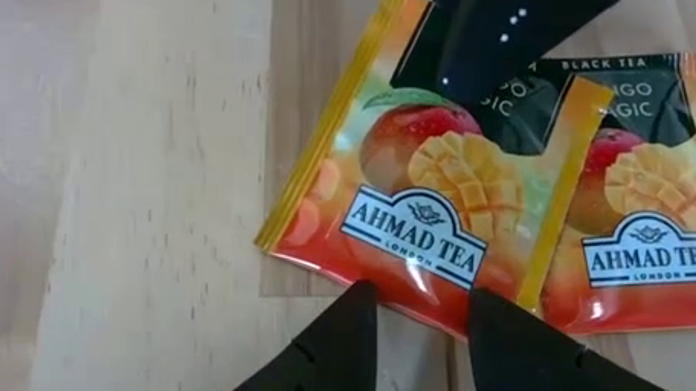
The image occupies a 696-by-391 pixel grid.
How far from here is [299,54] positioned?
0.429ft

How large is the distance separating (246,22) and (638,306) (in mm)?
120

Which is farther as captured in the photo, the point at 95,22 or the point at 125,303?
the point at 95,22

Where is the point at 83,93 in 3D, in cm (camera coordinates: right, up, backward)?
(-6.1, 2.3, -12.0)

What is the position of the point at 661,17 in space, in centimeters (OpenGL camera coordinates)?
(9.8, 5.6, -15.0)

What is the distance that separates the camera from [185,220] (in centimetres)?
11.1

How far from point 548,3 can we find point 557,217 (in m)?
0.05

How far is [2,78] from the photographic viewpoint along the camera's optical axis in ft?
0.39

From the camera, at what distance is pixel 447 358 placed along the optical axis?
104mm

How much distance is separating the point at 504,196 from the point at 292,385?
0.07 metres

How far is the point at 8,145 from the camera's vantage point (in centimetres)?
11.4

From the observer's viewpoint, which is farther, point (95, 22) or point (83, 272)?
point (95, 22)

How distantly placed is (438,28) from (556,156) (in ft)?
0.15

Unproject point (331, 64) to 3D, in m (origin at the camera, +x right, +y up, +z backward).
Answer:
(-0.004, 0.034, -0.130)

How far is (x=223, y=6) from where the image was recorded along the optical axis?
0.440ft

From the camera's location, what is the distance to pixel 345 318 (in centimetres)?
8.5

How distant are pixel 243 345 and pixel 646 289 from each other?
9.3 centimetres

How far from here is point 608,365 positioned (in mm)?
66

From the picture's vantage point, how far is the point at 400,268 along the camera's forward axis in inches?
4.26

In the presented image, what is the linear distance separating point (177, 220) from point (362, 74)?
2.28 inches
